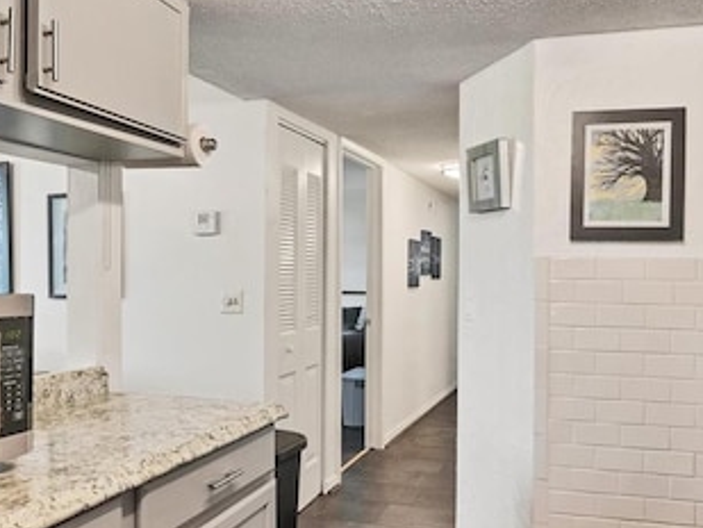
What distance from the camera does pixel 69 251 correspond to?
2.15 meters

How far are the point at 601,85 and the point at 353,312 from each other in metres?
4.25

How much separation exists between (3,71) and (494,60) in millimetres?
1794

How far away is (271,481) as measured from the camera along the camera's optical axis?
191cm

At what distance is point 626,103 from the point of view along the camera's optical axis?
2223mm

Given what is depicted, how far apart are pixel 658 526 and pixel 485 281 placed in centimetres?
111

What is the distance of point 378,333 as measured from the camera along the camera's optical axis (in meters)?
4.64

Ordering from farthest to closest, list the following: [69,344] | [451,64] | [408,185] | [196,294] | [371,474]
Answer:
1. [408,185]
2. [371,474]
3. [196,294]
4. [451,64]
5. [69,344]

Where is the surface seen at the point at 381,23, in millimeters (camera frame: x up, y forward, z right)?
(811, 2239, 108)

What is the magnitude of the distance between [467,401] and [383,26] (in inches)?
61.6

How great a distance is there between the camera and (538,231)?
2.32 metres

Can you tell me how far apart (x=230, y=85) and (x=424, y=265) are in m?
3.31

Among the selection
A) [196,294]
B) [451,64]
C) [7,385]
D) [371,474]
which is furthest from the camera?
[371,474]

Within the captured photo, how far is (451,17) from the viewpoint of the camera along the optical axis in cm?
216

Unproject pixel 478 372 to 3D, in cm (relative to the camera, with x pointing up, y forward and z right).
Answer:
(-46, 274, 55)

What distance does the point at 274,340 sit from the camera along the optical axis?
327cm

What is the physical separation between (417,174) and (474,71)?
114 inches

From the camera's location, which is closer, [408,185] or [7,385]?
[7,385]

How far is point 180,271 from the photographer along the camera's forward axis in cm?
335

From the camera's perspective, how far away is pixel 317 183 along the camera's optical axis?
12.7 feet

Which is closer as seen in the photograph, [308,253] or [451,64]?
[451,64]

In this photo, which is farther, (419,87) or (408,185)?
(408,185)

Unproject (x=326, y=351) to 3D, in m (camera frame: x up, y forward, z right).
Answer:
(-0.53, 3.97, -0.14)
